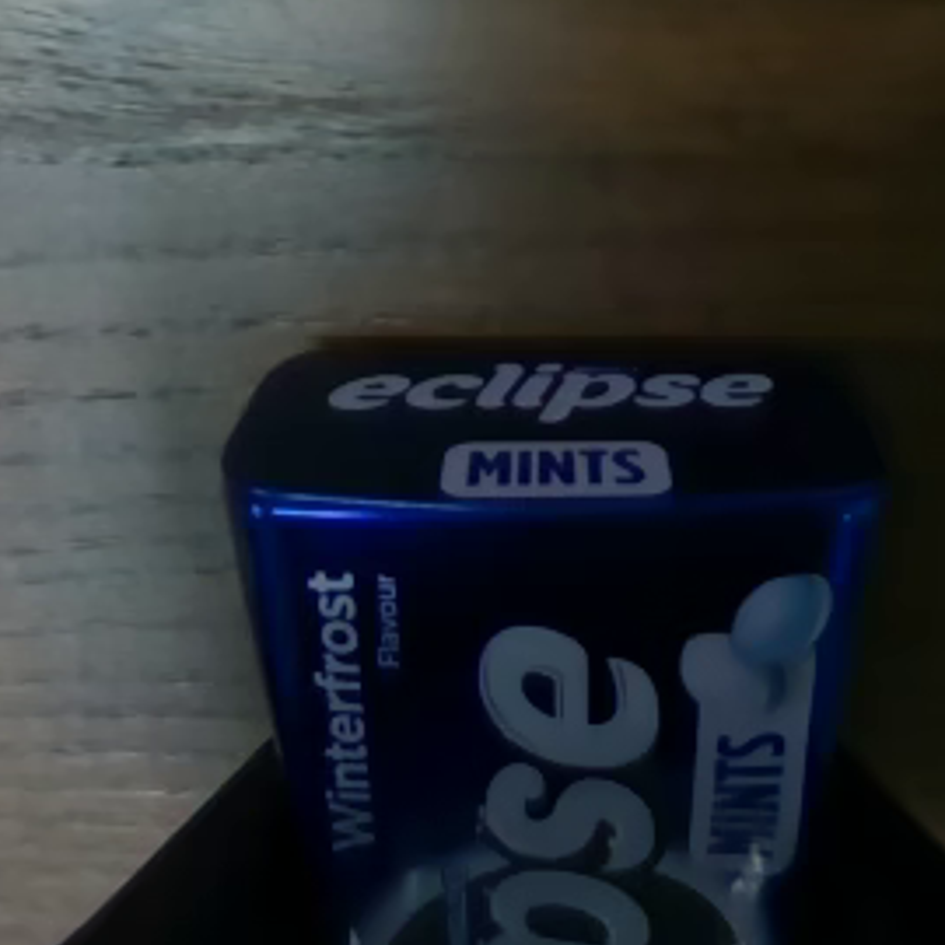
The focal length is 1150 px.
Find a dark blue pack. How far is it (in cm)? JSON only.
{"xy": [558, 526], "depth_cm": 6.3}
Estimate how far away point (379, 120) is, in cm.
7.7
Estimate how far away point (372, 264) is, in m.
0.08
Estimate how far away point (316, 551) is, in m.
0.06
